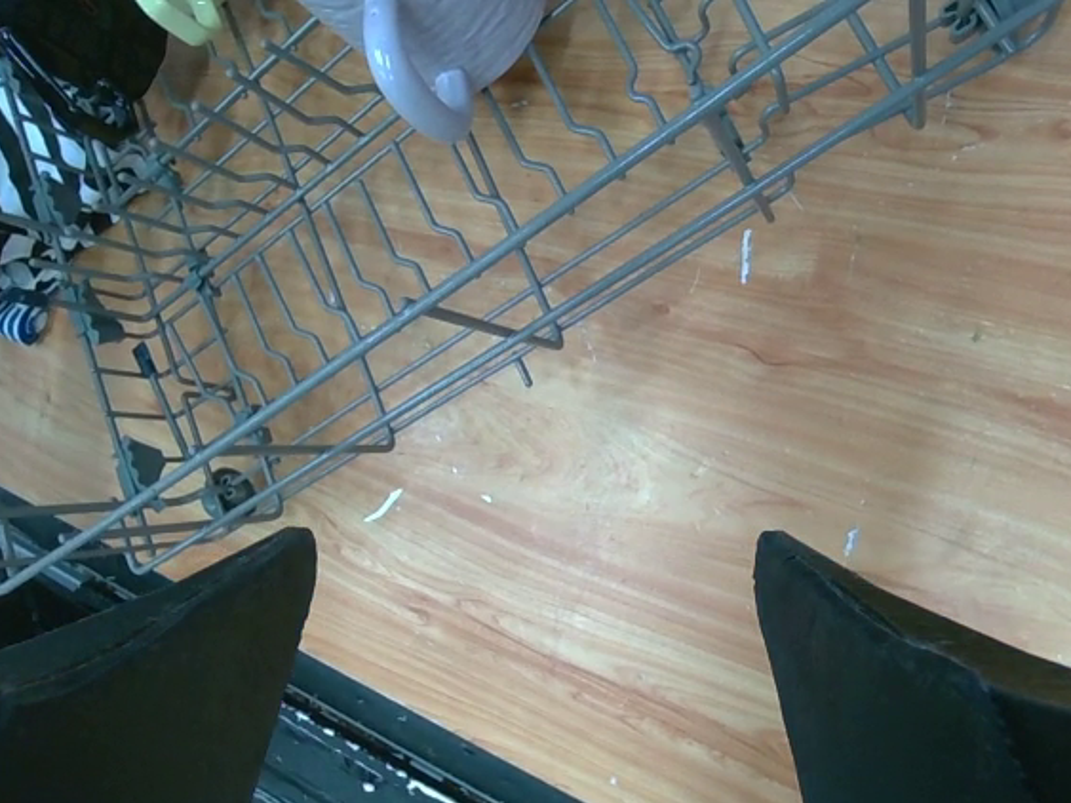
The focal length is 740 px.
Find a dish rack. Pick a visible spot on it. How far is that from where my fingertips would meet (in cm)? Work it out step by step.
Where the fingertips would meet: pixel (531, 549), depth ≈ 14.9 cm
Dish rack: pixel (271, 309), depth ≈ 47.3 cm
Ahead = object depth - fingertip depth = 47.3 - 14.9 = 32.4 cm
Right of the fingertips ≈ -18.1 cm
Down from the fingertips ≈ -11.1 cm
Distance = √(ahead² + right² + down²) = √(32.4² + (-18.1)² + (-11.1)²) = 38.7 cm
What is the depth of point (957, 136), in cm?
31.9
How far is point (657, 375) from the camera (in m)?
0.38
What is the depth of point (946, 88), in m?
0.32
